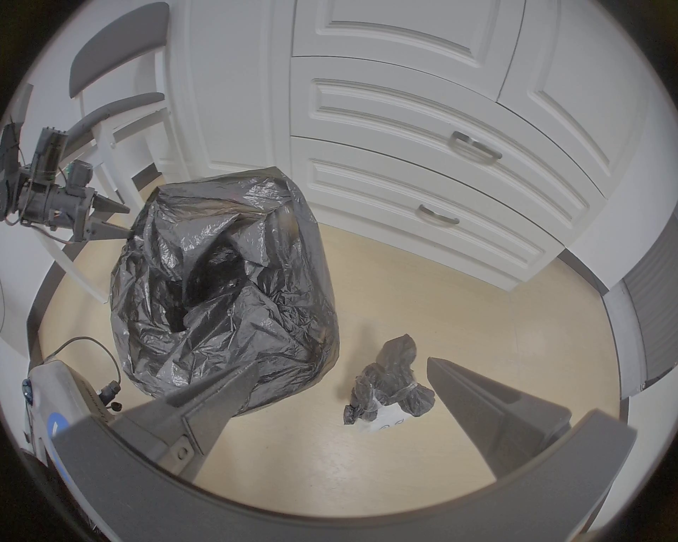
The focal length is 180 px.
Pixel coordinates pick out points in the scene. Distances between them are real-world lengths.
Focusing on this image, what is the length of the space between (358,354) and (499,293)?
1.775ft

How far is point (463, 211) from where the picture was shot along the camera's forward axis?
1.239ft

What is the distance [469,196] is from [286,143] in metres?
0.46

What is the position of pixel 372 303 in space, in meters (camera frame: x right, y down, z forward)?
(0.083, 0.078, 0.437)

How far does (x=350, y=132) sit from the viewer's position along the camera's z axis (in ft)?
1.09

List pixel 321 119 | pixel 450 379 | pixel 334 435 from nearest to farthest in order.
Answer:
pixel 450 379, pixel 334 435, pixel 321 119

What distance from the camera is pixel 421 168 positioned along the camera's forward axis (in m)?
0.34

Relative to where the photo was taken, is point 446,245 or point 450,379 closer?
point 450,379

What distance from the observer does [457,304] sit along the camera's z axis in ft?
1.51

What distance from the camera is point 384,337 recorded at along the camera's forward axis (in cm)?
39.0

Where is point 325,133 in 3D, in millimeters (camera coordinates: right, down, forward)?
(-31, -309, 347)

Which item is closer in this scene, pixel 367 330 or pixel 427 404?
pixel 427 404

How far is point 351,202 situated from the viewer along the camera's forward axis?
18.57 inches

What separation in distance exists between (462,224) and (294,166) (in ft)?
1.51

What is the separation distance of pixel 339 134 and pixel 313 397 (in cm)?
54.2

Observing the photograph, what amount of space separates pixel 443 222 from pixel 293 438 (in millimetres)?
580

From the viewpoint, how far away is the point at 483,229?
0.39m

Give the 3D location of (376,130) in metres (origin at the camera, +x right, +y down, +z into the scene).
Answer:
(0.077, -0.289, 0.311)

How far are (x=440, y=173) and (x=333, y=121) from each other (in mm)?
256

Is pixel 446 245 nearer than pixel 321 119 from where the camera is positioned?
No

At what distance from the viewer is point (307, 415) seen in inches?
11.20

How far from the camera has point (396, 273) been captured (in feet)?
1.64

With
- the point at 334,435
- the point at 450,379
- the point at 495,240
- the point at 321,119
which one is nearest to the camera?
the point at 450,379
